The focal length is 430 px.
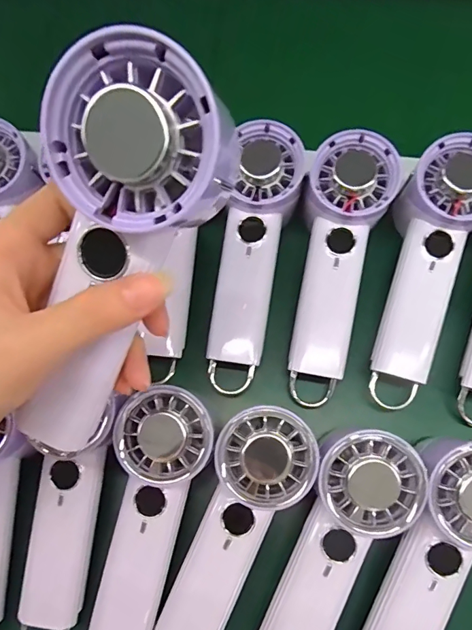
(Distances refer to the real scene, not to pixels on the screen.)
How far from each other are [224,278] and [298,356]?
0.264 feet

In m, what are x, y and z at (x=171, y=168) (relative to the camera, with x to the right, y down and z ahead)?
(-0.023, -0.051, 0.162)

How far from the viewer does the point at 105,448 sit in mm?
277

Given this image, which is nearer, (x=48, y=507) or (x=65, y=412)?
(x=65, y=412)

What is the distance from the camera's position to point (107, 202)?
16.8cm

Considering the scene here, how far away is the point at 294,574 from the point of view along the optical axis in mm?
257

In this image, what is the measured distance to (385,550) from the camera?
26.8 cm

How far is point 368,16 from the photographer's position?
79.9cm

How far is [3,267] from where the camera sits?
0.17 metres

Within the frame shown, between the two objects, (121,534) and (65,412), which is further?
(121,534)

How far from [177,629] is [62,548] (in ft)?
0.30

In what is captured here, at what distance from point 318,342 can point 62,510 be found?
0.690ft

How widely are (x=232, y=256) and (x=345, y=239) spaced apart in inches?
3.26

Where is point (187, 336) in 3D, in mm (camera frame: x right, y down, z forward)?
(-37, 18, 332)

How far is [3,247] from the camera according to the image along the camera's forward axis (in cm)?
17.3

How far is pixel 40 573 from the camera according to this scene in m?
0.27

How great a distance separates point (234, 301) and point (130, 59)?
0.628 ft

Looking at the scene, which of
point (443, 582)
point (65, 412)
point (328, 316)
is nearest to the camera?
point (65, 412)

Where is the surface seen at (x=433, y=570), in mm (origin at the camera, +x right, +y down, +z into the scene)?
(121, 156, 251)

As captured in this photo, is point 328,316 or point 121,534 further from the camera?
point 328,316

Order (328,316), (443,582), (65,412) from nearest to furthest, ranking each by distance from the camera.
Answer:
1. (65,412)
2. (443,582)
3. (328,316)

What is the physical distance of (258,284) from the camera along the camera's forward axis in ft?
1.08

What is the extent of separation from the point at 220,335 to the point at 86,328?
0.539 feet
